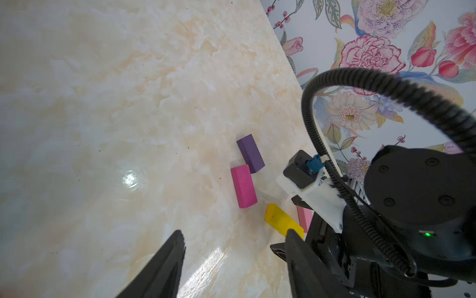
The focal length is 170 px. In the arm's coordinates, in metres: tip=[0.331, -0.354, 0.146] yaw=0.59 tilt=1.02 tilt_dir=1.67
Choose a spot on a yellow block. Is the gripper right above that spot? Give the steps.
Yellow block: at (276, 217)
Going straight down, the gripper lands at: (166, 228)
Gap right in the image ≈ 0.175 m
Gap up in the image ≈ 0.009 m
Image right, in the arm's axes = (cos(yaw), sin(yaw)) = (cos(0.59), sin(0.59)) = (0.831, 0.556)
Image up, in the arm's axes = (-sin(yaw), cos(yaw)) = (-0.556, 0.831)
Move = gap right × image right + gap up × image up = 0.175 × (0.831, 0.556) + 0.009 × (-0.556, 0.831) = (0.140, 0.105) m
Target = tip + move = (0.331, -0.354) + (0.140, 0.105) = (0.471, -0.249) m
Length of the move = √(0.140² + 0.105²) = 0.175 m
Lined up (within 0.02 m)? 0.175 ≥ 0.02, so no
